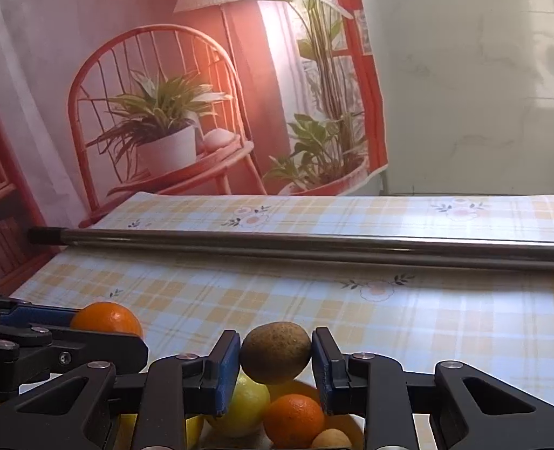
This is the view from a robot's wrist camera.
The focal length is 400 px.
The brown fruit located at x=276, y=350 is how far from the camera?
135 mm
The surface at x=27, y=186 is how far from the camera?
696 mm
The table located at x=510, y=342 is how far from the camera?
263 mm
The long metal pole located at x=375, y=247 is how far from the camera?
379 mm
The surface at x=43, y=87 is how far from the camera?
666 mm
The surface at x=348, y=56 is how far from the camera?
1098 mm
